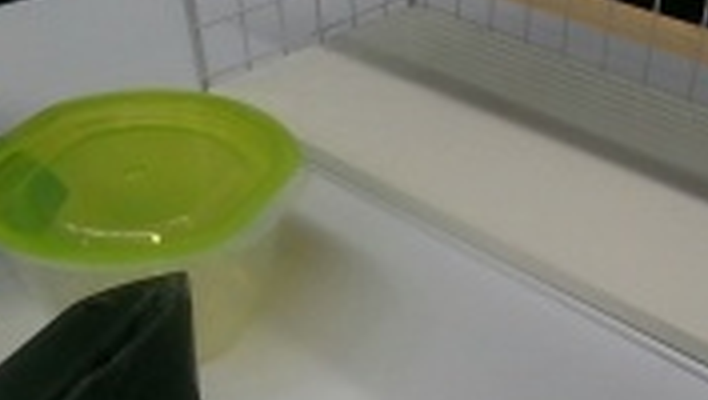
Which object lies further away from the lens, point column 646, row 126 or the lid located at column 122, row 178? point column 646, row 126
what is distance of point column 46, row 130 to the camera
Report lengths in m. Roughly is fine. 0.32 meters
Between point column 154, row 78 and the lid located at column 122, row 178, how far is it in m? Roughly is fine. 0.18 meters
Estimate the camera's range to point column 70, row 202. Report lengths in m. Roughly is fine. 0.31 meters
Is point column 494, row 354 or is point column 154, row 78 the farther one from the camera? point column 154, row 78
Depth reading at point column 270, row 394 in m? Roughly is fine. 0.29 meters
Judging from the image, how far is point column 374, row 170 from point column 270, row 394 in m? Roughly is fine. 0.13 meters
